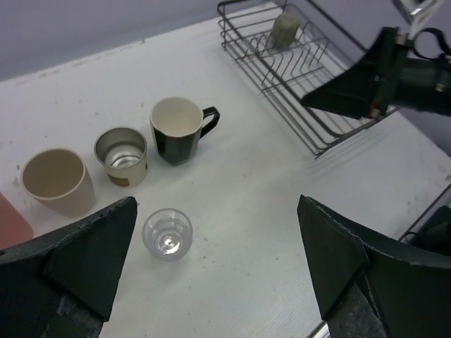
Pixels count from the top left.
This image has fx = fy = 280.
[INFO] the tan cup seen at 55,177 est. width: 7.6 centimetres
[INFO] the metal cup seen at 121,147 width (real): 7.8 centimetres
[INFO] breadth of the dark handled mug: 8.7 centimetres
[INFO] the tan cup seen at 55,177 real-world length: 10.8 centimetres
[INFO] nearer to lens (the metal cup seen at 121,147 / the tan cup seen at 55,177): The tan cup
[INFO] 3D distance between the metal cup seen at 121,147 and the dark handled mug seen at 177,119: 11.1 centimetres
